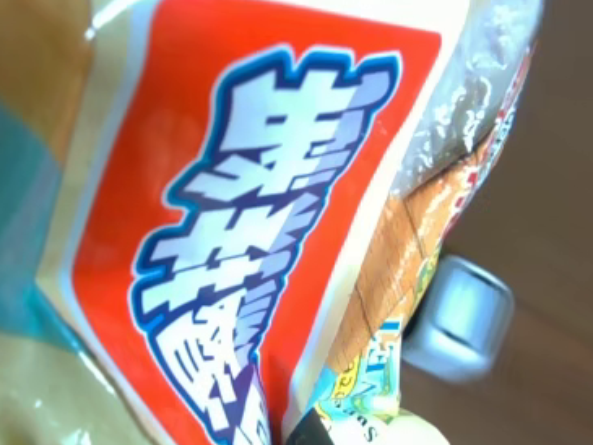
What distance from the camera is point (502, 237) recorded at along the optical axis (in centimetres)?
69.9

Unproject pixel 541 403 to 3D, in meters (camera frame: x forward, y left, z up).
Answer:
(0.759, -0.335, -0.251)

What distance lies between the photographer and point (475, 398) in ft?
2.302

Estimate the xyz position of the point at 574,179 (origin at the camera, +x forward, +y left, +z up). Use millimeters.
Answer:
(679, -331, 51)

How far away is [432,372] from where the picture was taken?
0.674 m

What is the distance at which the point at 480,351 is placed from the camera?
643 millimetres

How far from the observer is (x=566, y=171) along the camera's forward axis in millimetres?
678

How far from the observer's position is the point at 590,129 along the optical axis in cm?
73.6

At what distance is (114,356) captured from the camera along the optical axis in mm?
60

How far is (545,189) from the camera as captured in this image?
0.644 meters

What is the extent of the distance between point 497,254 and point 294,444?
0.709 metres

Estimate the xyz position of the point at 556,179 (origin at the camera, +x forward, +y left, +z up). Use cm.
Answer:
(66.2, -30.2, 5.0)

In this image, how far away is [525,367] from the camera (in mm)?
770

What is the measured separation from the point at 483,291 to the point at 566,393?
271mm
